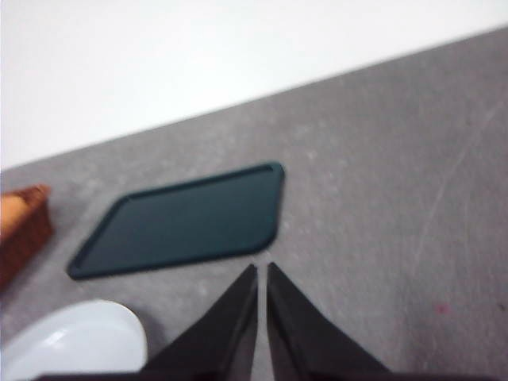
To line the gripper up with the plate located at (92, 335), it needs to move 15.7 centimeters left.
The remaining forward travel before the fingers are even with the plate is 15.9 centimeters.
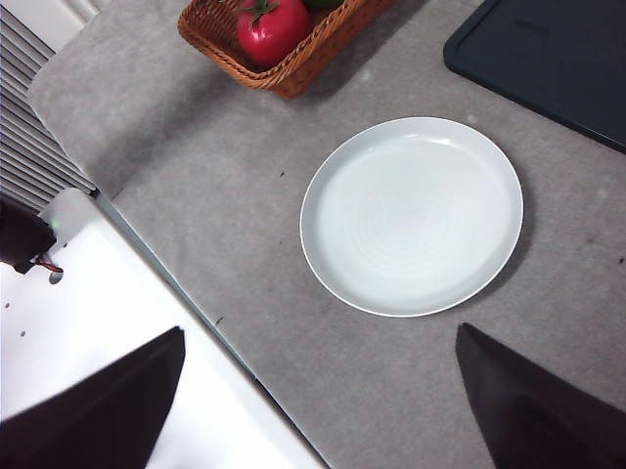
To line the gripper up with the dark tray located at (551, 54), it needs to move 20.8 centimeters right.
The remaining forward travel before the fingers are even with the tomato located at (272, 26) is 41.2 centimeters.
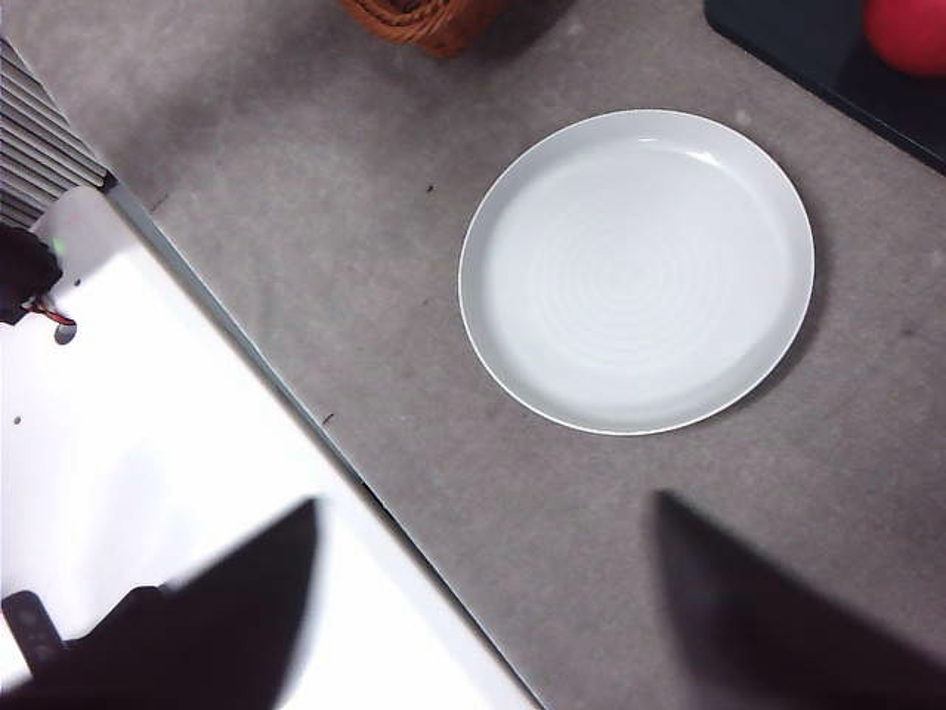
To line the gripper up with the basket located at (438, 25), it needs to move 2.7 centimeters left.
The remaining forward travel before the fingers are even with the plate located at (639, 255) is 26.2 centimeters.
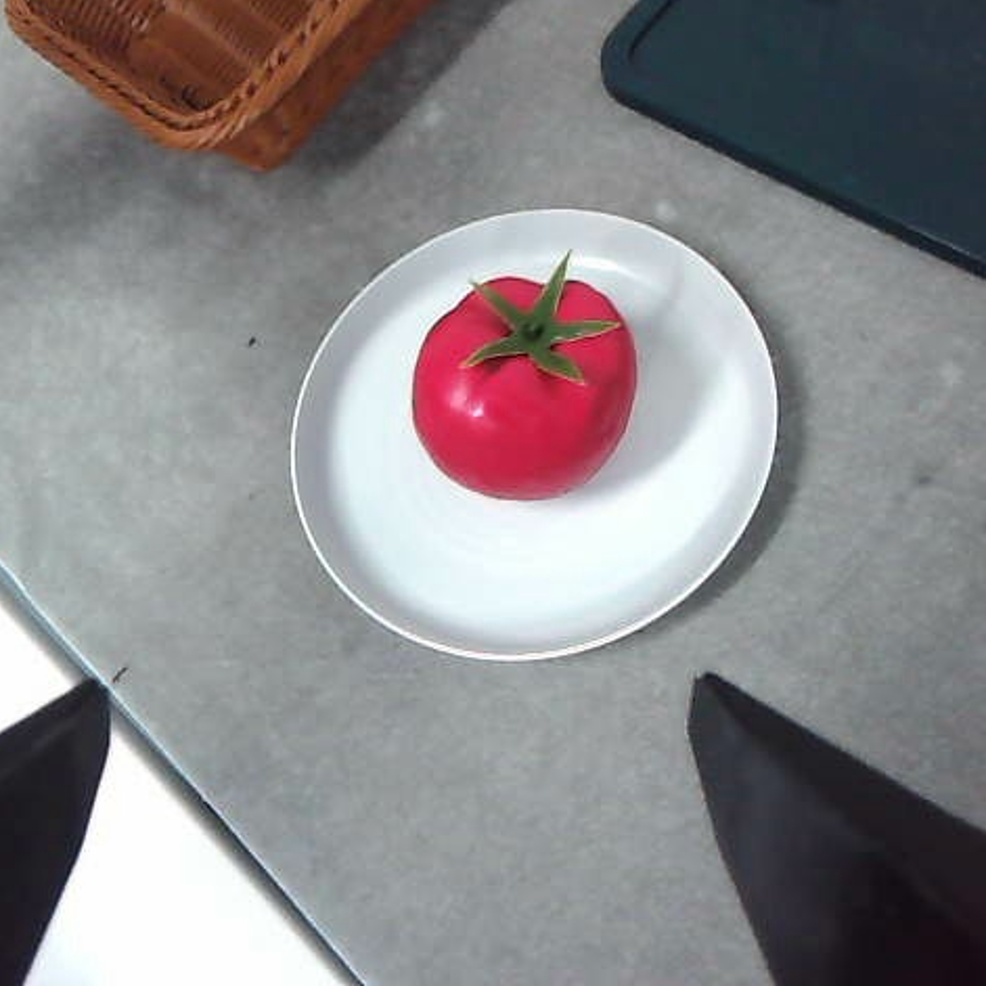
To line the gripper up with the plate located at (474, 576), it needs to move 2.8 centimeters right.
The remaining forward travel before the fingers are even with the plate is 21.7 centimeters.
